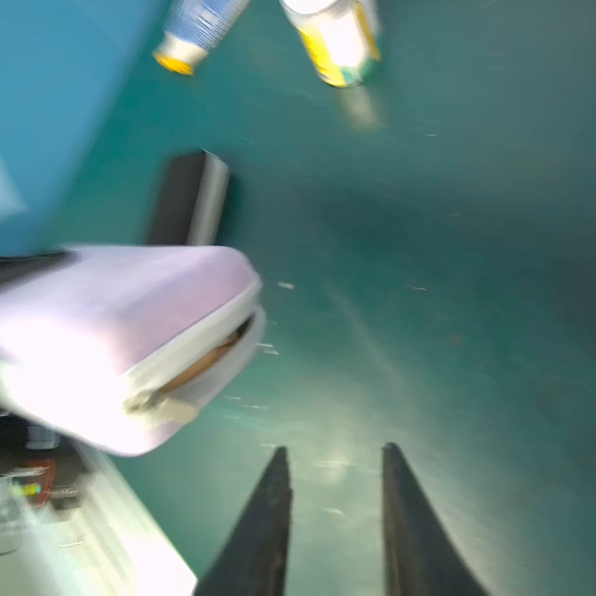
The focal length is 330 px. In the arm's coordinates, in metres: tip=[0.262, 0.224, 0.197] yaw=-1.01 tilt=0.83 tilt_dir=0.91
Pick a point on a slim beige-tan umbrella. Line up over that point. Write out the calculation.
Slim beige-tan umbrella: pixel (212, 362)
Going straight down, the gripper lands at: (413, 425)
Gap right in the image: about -0.043 m
Gap up in the image: about 0.029 m
Image right, in the arm's axes = (cos(yaw), sin(yaw)) = (cos(-1.01), sin(-1.01)) = (0.532, -0.847)
Image up, in the arm's axes = (-sin(yaw), cos(yaw)) = (0.847, 0.532)
Move = gap right * image right + gap up * image up = -0.043 * (0.532, -0.847) + 0.029 * (0.847, 0.532) = (0.002, 0.052) m
Target = tip + move = (0.262, 0.224) + (0.002, 0.052) = (0.264, 0.276) m
Length of the move = sqrt(0.002^2 + 0.052^2) = 0.052 m
Lined up before the move (within 0.02 m)? 0.052 >= 0.02, so no
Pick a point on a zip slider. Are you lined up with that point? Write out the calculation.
Zip slider: pixel (143, 405)
Going straight down, the gripper lands at: (413, 425)
Gap right in the image: about -0.050 m
Gap up in the image: about 0.016 m
Image right, in the arm's axes = (cos(yaw), sin(yaw)) = (cos(-1.01), sin(-1.01)) = (0.532, -0.847)
Image up, in the arm's axes = (-sin(yaw), cos(yaw)) = (0.847, 0.532)
Move = gap right * image right + gap up * image up = -0.050 * (0.532, -0.847) + 0.016 * (0.847, 0.532) = (-0.013, 0.051) m
Target = tip + move = (0.262, 0.224) + (-0.013, 0.051) = (0.249, 0.275) m
Length of the move = sqrt((-0.013)^2 + 0.051^2) = 0.053 m
Lined up (within 0.02 m)? 0.053 >= 0.02, so no
